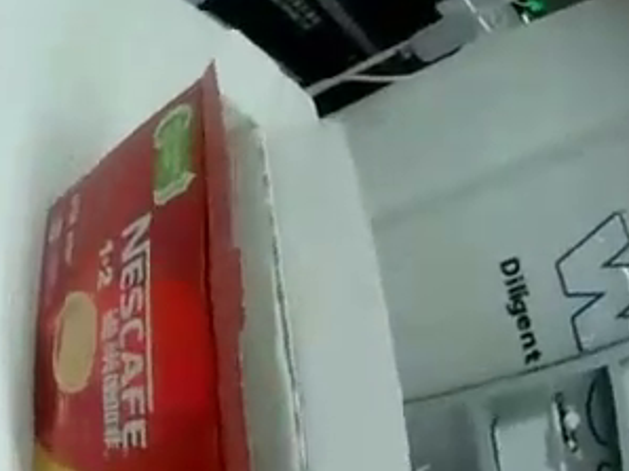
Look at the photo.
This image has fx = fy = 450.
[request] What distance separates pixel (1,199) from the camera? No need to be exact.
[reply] 24 centimeters or so.
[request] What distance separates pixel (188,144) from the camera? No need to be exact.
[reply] 19 centimeters or so.
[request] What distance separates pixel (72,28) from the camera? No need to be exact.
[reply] 36 centimeters or so.
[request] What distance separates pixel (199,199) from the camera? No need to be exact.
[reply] 17 centimeters or so.
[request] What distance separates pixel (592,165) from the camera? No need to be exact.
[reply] 195 centimeters or so.
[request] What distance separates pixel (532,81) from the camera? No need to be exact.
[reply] 200 centimeters or so.
